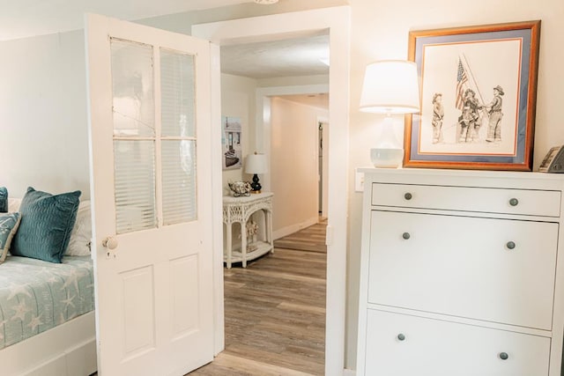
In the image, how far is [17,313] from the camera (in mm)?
2211

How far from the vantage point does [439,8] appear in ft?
6.92

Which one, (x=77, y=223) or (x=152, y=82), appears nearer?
(x=152, y=82)

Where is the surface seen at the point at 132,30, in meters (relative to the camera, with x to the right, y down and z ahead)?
(-0.79, -0.83, 2.23)

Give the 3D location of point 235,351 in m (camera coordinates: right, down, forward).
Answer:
(-0.32, 1.15, 2.96)

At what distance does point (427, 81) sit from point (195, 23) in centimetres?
149

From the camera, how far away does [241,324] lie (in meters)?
3.42

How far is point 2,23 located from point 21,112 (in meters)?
0.73

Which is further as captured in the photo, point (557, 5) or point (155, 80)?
point (155, 80)

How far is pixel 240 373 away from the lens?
267 cm

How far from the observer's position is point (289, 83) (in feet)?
18.9

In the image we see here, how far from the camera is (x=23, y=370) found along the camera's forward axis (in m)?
2.23

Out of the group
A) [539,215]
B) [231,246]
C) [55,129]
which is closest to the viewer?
[539,215]

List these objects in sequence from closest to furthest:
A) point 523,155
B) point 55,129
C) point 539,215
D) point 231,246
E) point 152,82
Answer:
point 539,215 → point 523,155 → point 152,82 → point 55,129 → point 231,246

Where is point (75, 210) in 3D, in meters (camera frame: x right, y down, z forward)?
(-1.34, 0.15, 2.75)

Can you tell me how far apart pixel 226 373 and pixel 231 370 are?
49mm

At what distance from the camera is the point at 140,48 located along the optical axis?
2.29m

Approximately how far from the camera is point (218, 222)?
110 inches

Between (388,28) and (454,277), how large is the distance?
1300 millimetres

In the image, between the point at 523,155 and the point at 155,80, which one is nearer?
the point at 523,155

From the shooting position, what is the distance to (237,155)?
5.62 metres

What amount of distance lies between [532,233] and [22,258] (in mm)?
2910

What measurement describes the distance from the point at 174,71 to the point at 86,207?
1.24m
